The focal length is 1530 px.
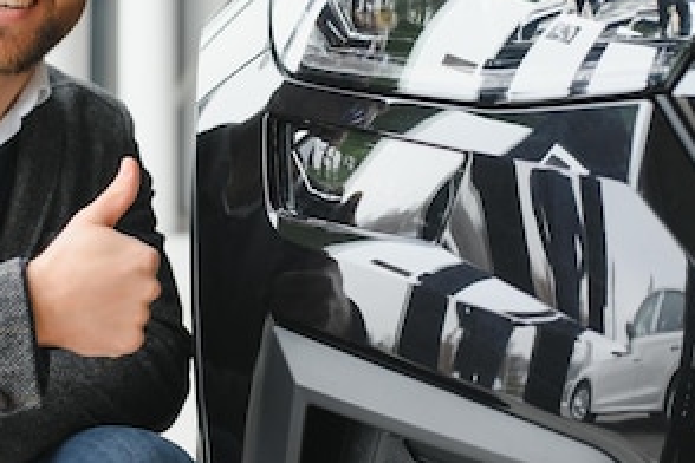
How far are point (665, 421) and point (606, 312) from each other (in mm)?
75

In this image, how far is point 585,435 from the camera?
0.97 meters

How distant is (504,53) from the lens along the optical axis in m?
1.03

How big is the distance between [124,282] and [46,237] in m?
0.30

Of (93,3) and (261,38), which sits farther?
(93,3)

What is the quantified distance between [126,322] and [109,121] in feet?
1.36

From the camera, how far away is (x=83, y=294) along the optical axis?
1166mm

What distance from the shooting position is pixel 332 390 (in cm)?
109

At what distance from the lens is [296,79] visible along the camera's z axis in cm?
115

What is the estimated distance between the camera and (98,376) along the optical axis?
1390 mm

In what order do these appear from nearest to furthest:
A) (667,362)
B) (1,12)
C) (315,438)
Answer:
(667,362) → (315,438) → (1,12)

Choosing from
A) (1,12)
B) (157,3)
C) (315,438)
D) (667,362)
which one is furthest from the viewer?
(157,3)

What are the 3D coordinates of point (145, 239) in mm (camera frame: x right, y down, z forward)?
(-197, 8, 1491)

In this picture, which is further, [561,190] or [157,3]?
[157,3]

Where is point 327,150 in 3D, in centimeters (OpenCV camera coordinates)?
(-1, -6, 111)

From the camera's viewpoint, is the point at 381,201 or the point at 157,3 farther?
the point at 157,3

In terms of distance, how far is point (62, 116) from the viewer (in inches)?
58.6

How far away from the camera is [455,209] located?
1.01 metres

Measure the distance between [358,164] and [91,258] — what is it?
0.23 m

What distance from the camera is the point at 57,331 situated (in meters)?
1.17

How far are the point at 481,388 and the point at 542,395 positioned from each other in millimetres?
45

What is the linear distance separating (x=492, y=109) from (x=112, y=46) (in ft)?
18.9

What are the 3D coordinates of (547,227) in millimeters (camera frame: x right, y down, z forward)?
(127, -2, 973)
